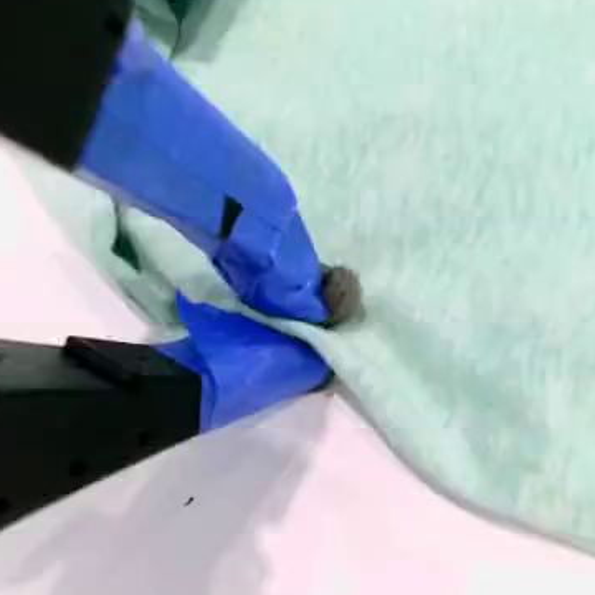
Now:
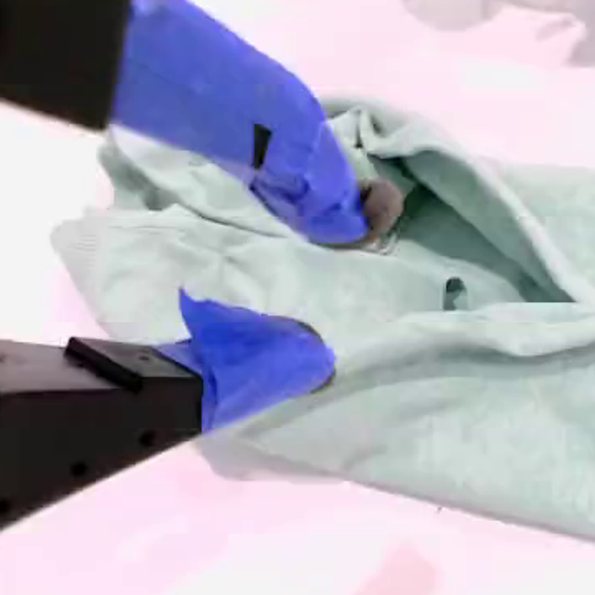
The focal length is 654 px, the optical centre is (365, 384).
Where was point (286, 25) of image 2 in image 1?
out of view
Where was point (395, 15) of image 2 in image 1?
out of view
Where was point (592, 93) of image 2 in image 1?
out of view
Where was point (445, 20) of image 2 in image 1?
out of view
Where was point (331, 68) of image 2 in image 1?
out of view
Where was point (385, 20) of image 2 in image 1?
out of view
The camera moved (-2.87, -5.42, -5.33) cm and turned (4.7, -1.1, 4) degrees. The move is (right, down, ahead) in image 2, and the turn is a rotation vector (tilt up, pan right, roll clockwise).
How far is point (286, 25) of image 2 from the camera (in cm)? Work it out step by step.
Match in image 1: out of view, so can't triangulate
Estimated depth: about 31.1 cm
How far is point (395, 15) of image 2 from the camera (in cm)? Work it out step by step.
Match in image 1: out of view, so can't triangulate
Estimated depth: about 27.9 cm
